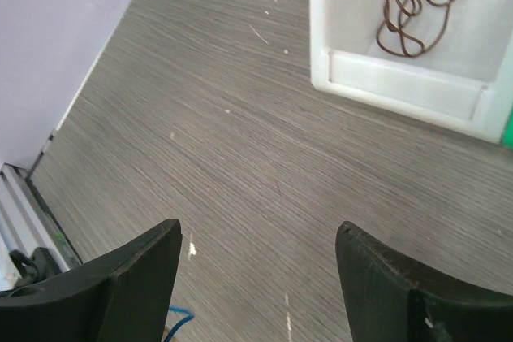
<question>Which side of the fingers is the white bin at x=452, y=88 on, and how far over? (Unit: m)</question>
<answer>0.102 m right.</answer>
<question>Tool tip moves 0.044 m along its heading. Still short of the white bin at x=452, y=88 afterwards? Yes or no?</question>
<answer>Yes.</answer>
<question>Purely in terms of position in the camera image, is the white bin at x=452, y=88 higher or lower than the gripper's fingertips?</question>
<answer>Higher.</answer>
